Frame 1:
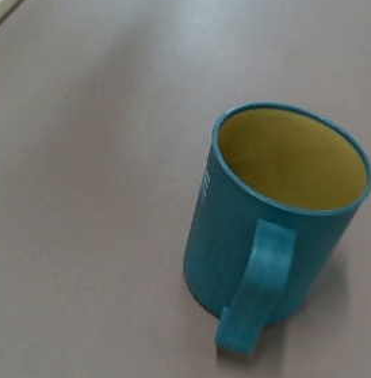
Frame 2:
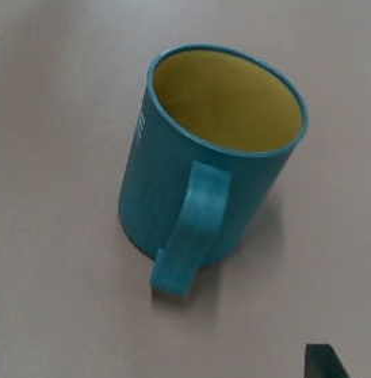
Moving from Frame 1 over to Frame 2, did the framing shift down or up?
Down

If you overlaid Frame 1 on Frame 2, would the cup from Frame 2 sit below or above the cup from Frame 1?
Above

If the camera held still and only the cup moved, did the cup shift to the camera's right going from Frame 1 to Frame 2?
No

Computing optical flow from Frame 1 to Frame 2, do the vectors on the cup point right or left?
Left

